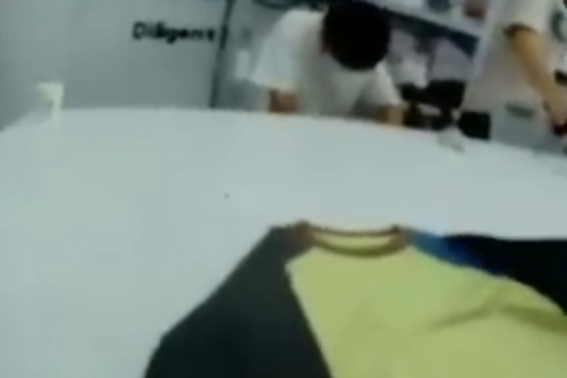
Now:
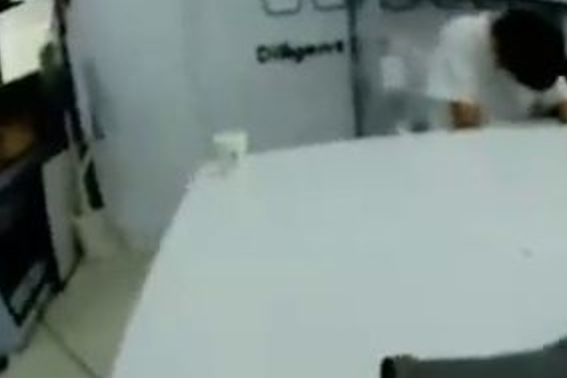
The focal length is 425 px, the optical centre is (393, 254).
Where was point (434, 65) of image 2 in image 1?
[263, 52]
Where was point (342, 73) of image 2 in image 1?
[206, 61]
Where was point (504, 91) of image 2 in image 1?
[326, 85]
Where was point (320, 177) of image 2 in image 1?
[108, 130]
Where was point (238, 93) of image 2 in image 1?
[107, 64]
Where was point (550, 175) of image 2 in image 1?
[313, 152]
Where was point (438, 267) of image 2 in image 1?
[139, 197]
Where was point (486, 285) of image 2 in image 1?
[166, 213]
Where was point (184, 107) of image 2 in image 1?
[55, 69]
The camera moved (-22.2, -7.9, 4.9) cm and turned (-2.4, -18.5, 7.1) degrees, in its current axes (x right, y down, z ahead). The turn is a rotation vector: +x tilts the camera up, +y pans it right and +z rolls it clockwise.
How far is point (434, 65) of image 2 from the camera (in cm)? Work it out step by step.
Same point in image 1: (263, 52)
Lens distortion: too large to triangulate
Depth: about 124.3 cm
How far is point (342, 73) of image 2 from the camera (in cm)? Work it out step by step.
Same point in image 1: (206, 61)
Lens distortion: too large to triangulate
Depth: about 251.8 cm
